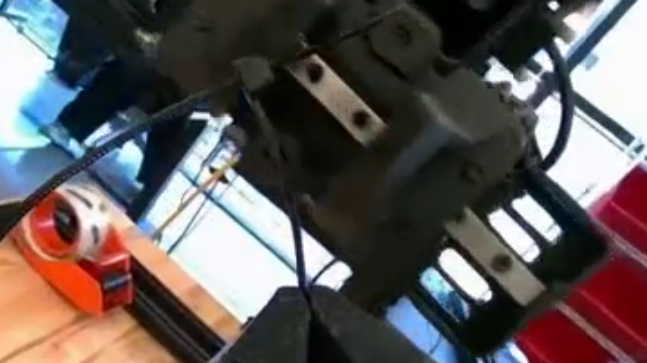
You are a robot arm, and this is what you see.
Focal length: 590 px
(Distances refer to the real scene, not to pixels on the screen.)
From the spot at pixel x=618, y=325 to the spot at pixel x=232, y=318 it is 260.4 centimetres.
Along the camera's viewing axis, the spot at pixel x=232, y=318 is 82.0 centimetres out.
The distance from the camera to the spot at pixel x=11, y=356 minus the distance to the spot at pixel x=575, y=244 comes out to 29.5 centimetres.
From the camera's viewpoint, the closer of the spot at pixel x=241, y=230 and the spot at pixel x=618, y=325 is the spot at pixel x=618, y=325.
The camera's distance to the spot at pixel x=318, y=120 comes out to 19.4 centimetres.
